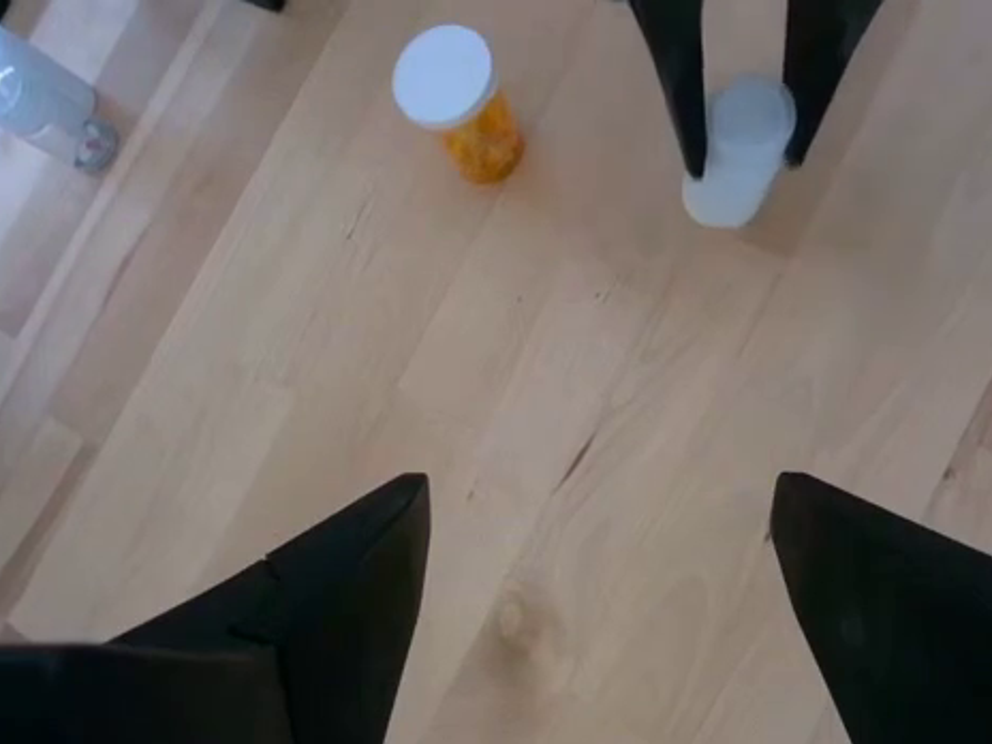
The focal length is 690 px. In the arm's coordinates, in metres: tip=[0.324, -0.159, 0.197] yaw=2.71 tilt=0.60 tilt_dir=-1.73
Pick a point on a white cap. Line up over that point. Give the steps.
White cap: pixel (445, 84)
Where the gripper would land: (642, 537)
Offset right in the picture ≈ -0.074 m
Offset up in the picture ≈ 0.186 m
Picture right, in the arm's axes = (cos(yaw), sin(yaw)) = (cos(2.71), sin(2.71)) = (-0.908, 0.418)
Picture up, in the arm's axes = (-sin(yaw), cos(yaw)) = (-0.418, -0.908)
Move = offset right × picture right + offset up × picture up = -0.074 × (-0.908, 0.418) + 0.186 × (-0.418, -0.908) = (-0.011, -0.200) m
Target = tip + move = (0.324, -0.159) + (-0.011, -0.200) = (0.313, -0.359) m
Length of the move = √((-0.011)² + (-0.200)²) = 0.200 m
Lined up to begin with (within 0.02 m)? 0.200 ≥ 0.02, so no
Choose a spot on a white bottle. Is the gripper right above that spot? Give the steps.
White bottle: pixel (37, 99)
Where the gripper would land: (642, 537)
Offset right in the picture ≈ -0.318 m
Offset up in the picture ≈ 0.234 m
Picture right, in the arm's axes = (cos(yaw), sin(yaw)) = (cos(2.71), sin(2.71)) = (-0.908, 0.418)
Picture up, in the arm's axes = (-sin(yaw), cos(yaw)) = (-0.418, -0.908)
Move = offset right × picture right + offset up × picture up = -0.318 × (-0.908, 0.418) + 0.234 × (-0.418, -0.908) = (0.191, -0.345) m
Target = tip + move = (0.324, -0.159) + (0.191, -0.345) = (0.515, -0.504) m
Length of the move = √(0.191² + (-0.345)²) = 0.394 m
Lined up (within 0.02 m)? 0.394 ≥ 0.02, so no
